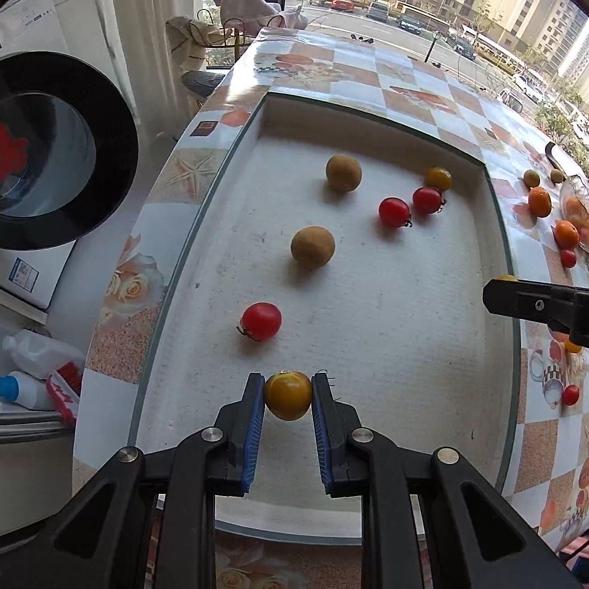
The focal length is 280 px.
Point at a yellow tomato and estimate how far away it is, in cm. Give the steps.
Position in the image: (289, 393)
Edges: (288, 370), (288, 420)
Size in the image = 420 - 370 = 50 px
True size ≈ 2.2 cm
Depth = focal length * true size / size in the image = 280 * 2.2 / 50 = 12.3 cm
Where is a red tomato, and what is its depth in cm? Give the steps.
Position in the image: (261, 320)
Edges: (252, 338), (270, 303)
Size in the image = sqrt((270 - 252)^2 + (338 - 303)^2) = 39 px
True size ≈ 2.0 cm
Depth = focal length * true size / size in the image = 280 * 2.0 / 39 = 14.4 cm
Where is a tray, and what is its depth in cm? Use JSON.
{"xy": [397, 324], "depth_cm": 16.3}
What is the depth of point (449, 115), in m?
0.264
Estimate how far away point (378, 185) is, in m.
0.197
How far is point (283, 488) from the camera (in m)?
0.131
